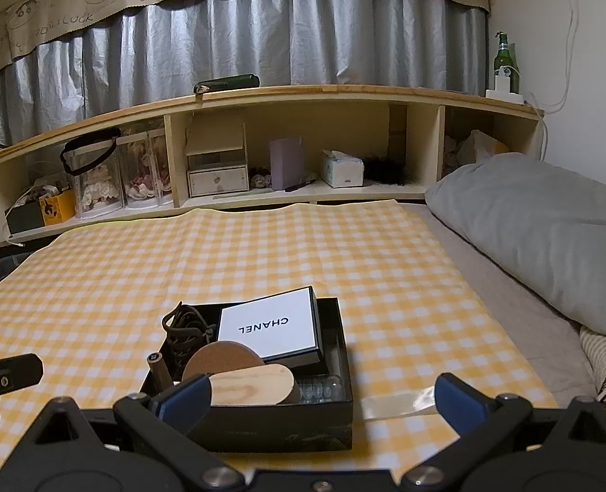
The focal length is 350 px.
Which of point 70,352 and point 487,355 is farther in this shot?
point 70,352

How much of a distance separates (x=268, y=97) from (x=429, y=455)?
2.497 feet

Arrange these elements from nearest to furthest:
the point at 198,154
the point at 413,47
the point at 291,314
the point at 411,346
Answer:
the point at 291,314, the point at 411,346, the point at 198,154, the point at 413,47

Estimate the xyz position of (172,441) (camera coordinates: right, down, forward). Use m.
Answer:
(-0.029, 0.040, 0.062)

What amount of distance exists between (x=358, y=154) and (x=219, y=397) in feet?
3.093

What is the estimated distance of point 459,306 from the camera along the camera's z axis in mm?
472

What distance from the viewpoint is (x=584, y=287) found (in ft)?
1.206

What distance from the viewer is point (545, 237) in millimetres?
474

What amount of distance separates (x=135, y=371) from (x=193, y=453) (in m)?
0.396

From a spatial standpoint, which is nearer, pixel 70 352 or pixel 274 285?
pixel 70 352

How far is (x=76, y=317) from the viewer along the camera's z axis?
488 mm

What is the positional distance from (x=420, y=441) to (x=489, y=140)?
3.192ft

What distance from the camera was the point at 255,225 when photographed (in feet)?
2.525

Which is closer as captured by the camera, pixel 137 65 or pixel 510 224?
pixel 510 224

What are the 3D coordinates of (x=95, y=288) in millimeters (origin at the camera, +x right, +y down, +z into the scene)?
(-384, 67, 560)

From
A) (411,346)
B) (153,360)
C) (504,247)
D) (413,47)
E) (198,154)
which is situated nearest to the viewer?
(153,360)

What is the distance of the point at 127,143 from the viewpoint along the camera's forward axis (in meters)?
0.874

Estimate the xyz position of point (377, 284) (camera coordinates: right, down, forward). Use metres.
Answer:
(0.118, 0.060, 0.542)

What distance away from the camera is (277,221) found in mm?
776

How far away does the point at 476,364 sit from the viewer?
14.24 inches

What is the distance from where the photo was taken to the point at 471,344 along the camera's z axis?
39.7 centimetres

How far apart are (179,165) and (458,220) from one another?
68.0cm

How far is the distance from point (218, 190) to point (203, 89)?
291mm
